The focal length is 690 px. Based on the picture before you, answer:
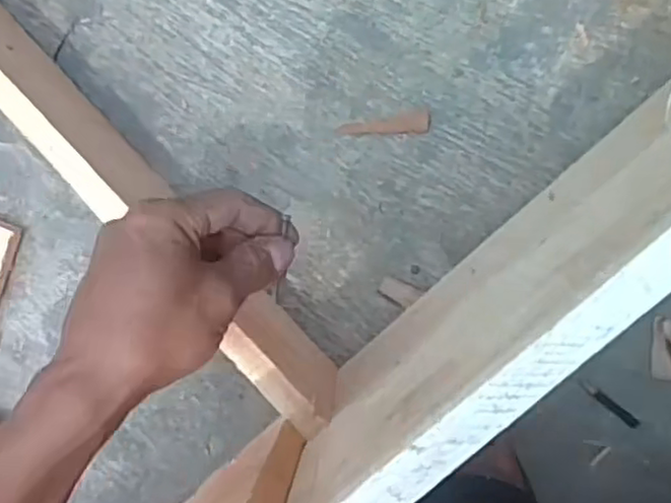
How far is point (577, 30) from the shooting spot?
0.521 metres

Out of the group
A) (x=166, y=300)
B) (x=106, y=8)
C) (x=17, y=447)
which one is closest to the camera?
(x=17, y=447)

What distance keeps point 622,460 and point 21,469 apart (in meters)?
0.470

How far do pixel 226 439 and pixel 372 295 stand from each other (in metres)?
0.167

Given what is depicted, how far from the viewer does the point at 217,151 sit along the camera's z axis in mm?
543

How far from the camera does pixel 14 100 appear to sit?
1.395ft

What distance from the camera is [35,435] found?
0.272 meters

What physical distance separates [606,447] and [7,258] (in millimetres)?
503

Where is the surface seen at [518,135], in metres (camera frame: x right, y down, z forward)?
(0.143, -0.091, 0.537)

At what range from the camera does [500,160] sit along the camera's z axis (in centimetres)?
54.0

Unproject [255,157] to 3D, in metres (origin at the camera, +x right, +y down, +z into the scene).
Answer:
(-0.064, -0.074, 0.544)

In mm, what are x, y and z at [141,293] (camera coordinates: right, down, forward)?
(-85, 18, 300)

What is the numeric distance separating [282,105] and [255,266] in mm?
232

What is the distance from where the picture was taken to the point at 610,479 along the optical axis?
0.565 metres

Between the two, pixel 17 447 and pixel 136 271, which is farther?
pixel 136 271

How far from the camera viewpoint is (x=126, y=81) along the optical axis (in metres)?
0.536

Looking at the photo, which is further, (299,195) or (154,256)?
(299,195)

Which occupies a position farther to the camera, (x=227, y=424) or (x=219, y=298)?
(x=227, y=424)

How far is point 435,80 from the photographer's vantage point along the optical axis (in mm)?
531

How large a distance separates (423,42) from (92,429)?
380mm

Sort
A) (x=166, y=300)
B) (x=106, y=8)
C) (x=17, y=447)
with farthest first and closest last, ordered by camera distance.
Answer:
1. (x=106, y=8)
2. (x=166, y=300)
3. (x=17, y=447)

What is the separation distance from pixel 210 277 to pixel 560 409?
358mm

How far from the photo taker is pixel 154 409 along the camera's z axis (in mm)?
564
